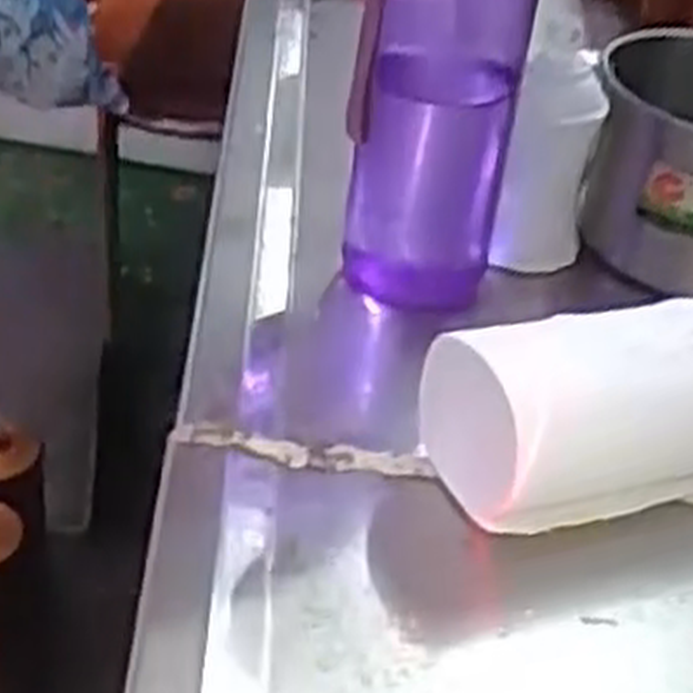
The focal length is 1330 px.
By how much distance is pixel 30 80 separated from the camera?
134.0cm

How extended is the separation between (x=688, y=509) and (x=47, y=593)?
2.491 ft

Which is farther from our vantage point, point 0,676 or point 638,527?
point 0,676

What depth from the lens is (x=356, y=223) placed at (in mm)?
670

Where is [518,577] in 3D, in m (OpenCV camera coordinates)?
(0.064, 0.086, 0.490)

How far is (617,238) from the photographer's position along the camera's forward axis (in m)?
0.67

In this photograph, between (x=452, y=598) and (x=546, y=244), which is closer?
(x=452, y=598)

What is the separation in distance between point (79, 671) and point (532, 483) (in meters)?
0.72

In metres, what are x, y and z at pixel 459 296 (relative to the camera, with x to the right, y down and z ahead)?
(0.056, -0.024, 0.656)

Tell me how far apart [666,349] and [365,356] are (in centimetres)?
15.6

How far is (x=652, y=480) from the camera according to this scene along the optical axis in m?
0.52

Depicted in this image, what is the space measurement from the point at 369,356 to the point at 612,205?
156 mm

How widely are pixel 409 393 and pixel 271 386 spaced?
7.3 centimetres

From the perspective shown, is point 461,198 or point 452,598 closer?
point 452,598

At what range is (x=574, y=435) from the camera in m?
0.50

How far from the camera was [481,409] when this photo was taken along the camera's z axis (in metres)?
0.48

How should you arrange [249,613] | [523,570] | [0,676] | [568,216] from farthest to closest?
[0,676] → [568,216] → [523,570] → [249,613]

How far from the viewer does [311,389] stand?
0.63m

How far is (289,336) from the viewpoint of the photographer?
0.66 m

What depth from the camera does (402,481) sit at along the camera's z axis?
0.52m

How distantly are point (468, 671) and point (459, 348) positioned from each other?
0.400 ft

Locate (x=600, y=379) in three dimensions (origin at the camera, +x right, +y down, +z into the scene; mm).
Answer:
(96, 13, 499)

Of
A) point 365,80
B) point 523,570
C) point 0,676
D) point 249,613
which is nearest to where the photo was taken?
point 249,613
